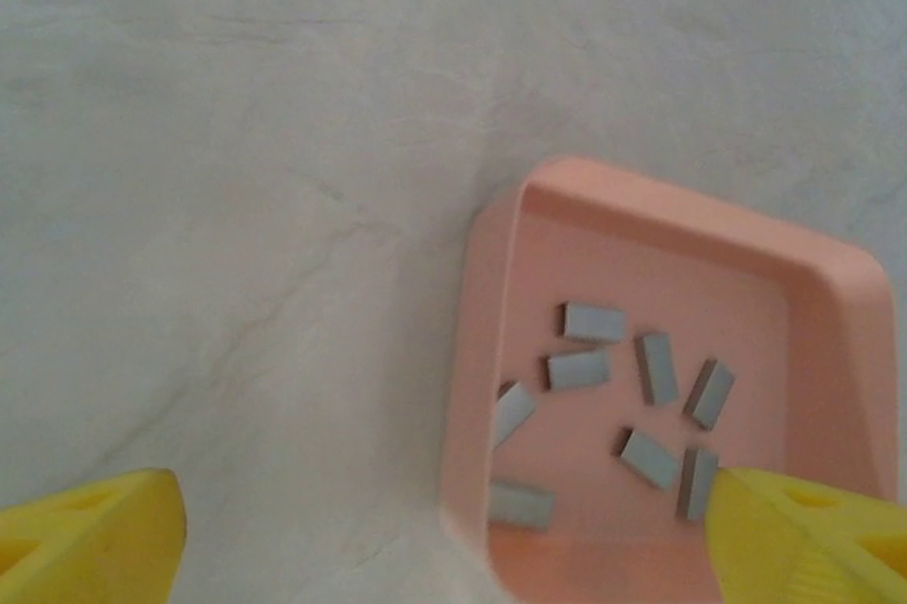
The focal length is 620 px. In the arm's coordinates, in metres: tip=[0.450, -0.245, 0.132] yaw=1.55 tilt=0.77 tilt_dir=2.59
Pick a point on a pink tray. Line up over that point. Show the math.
Pink tray: at (748, 289)
Where the gripper would land: (288, 445)
Gap right in the image ≈ 0.198 m
Gap up in the image ≈ 0.058 m
Image right, in the arm's axes = (cos(yaw), sin(yaw)) = (cos(1.55), sin(1.55)) = (0.021, 1.000)
Image up, in the arm's axes = (-sin(yaw), cos(yaw)) = (-1.000, 0.021)
Move = gap right × image right + gap up × image up = 0.198 × (0.021, 1.000) + 0.058 × (-1.000, 0.021) = (-0.054, 0.199) m
Target = tip + move = (0.450, -0.245) + (-0.054, 0.199) = (0.396, -0.046) m
Distance to move = √((-0.054)² + 0.199²) = 0.206 m
Lined up to begin with (within 0.02 m)? 0.206 ≥ 0.02, so no
